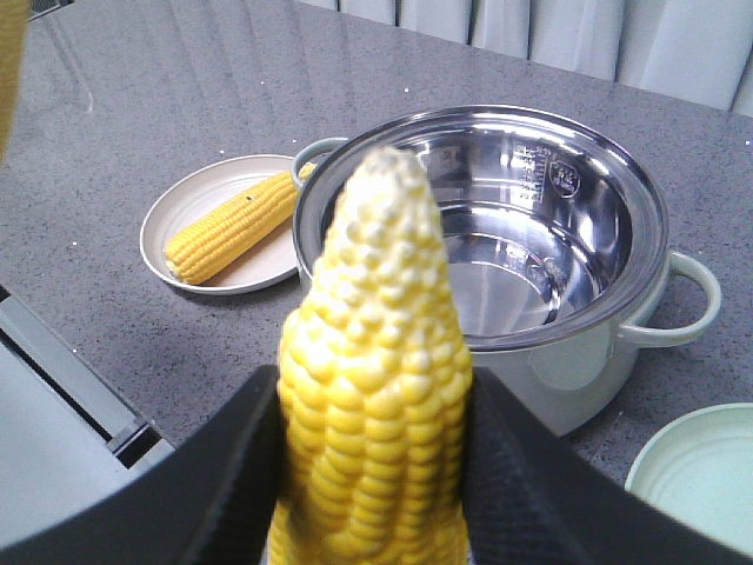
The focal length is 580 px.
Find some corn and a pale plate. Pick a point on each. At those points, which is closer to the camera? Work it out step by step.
Corn: at (374, 359), depth ≈ 9.7 cm
Pale plate: at (271, 261), depth ≈ 54.4 cm
Compare the depths: 9.7 < 54.4
Closer: corn
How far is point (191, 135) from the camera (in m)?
0.726
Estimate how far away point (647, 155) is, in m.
0.609
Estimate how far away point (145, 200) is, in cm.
64.3
